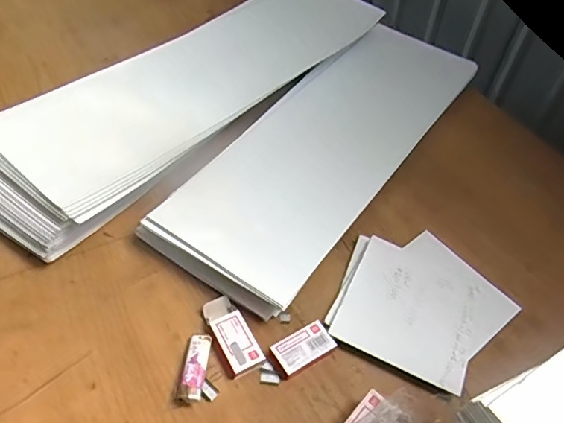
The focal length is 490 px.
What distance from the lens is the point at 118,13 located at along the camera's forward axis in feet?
3.481

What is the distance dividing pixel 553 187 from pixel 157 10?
2.636 ft

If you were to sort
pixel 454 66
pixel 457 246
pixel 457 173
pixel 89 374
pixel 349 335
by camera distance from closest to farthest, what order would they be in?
1. pixel 89 374
2. pixel 349 335
3. pixel 457 246
4. pixel 457 173
5. pixel 454 66

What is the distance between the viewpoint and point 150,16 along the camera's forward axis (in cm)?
96.8

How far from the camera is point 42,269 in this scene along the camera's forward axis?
598mm

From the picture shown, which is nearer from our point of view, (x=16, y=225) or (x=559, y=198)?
(x=16, y=225)

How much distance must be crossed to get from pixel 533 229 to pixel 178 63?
0.612 m

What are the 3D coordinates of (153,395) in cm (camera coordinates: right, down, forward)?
(-13.6, 19.3, 51.3)

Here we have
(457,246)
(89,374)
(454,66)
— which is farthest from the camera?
(454,66)

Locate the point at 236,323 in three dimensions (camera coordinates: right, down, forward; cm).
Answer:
(-5.2, 12.9, 56.2)

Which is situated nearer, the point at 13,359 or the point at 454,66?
the point at 13,359

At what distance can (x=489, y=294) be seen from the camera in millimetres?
626

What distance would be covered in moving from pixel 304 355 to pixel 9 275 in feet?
1.203

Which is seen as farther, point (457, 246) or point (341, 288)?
point (457, 246)

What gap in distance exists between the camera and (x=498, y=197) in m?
0.769

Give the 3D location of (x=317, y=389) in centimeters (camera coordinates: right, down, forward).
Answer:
(3.8, 19.5, 53.3)

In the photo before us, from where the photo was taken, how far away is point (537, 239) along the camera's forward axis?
0.714 meters

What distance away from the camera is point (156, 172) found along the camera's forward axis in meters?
0.653

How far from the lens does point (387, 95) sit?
2.805 ft

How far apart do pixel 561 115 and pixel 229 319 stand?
821 millimetres

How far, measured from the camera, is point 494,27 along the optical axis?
3.382 ft

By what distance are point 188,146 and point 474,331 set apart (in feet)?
1.471
